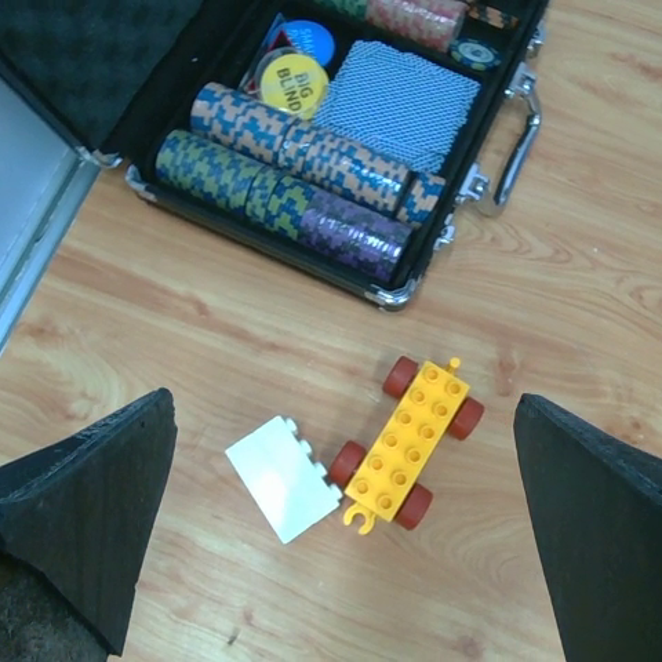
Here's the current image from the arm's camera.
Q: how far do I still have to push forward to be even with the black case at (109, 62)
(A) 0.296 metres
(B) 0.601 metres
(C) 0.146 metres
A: (A)
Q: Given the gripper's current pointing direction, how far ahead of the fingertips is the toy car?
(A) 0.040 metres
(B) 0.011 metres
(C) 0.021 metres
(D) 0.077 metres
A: (D)
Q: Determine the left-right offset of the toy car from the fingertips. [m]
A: 0.017 metres to the right.
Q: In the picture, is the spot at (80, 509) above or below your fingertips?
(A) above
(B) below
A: (B)
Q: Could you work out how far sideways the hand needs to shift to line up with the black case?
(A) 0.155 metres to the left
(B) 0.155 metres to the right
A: (A)
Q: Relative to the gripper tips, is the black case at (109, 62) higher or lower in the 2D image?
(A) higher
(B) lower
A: (A)
